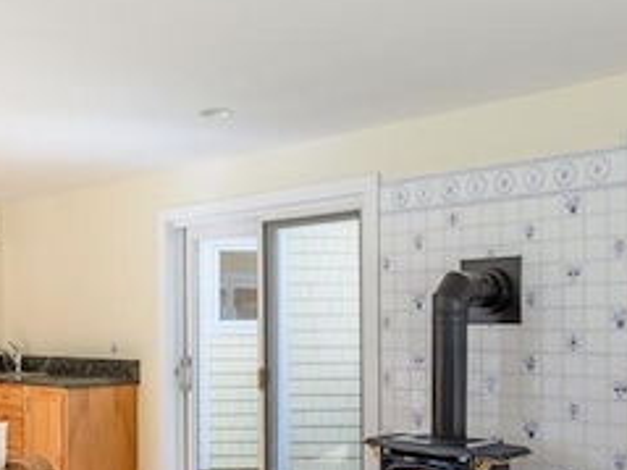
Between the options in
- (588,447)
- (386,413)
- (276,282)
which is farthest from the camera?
(276,282)

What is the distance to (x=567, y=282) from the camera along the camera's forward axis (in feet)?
12.3

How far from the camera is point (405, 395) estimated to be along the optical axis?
4.28 m

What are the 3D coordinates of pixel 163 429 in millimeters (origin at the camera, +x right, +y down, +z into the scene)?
(-1003, 1303, 5524)

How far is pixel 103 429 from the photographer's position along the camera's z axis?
5522 mm

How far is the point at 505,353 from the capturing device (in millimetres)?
3957

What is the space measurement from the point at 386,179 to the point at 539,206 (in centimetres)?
88

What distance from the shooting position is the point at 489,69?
3595mm

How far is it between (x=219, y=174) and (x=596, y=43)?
2.63 metres

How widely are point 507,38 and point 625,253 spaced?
105 cm

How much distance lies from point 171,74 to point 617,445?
241cm

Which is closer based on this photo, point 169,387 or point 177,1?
point 177,1

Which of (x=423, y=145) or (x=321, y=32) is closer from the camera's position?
(x=321, y=32)

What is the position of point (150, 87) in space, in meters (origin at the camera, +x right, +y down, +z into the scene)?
(-0.71, -0.62, 3.74)

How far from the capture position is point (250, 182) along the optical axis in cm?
515

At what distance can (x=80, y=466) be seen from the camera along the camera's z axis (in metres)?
5.35

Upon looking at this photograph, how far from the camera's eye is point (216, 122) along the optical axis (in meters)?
4.36

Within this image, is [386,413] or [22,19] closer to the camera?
[22,19]

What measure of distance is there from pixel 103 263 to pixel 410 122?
8.93 feet

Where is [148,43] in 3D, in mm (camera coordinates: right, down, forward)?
(-609, -687, 3178)

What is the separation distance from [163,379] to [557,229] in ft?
9.35

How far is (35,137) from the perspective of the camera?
4.64m

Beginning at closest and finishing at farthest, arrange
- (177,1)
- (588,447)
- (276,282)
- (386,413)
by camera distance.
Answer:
(177,1), (588,447), (386,413), (276,282)
